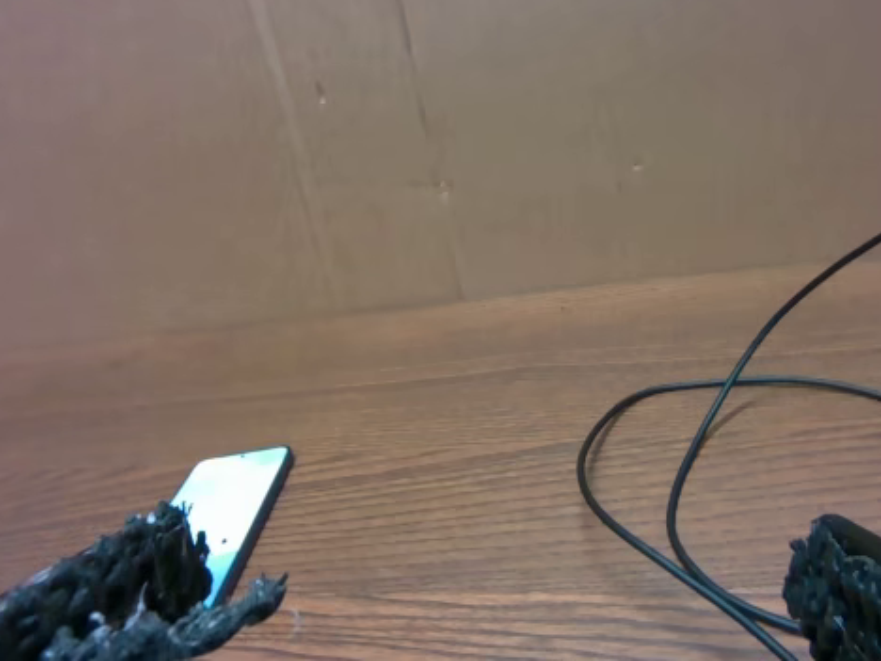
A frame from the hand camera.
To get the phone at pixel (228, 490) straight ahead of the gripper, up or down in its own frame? down
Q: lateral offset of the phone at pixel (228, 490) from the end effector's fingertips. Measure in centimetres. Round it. left by 19
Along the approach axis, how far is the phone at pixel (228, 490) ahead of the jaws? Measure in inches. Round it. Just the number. 10
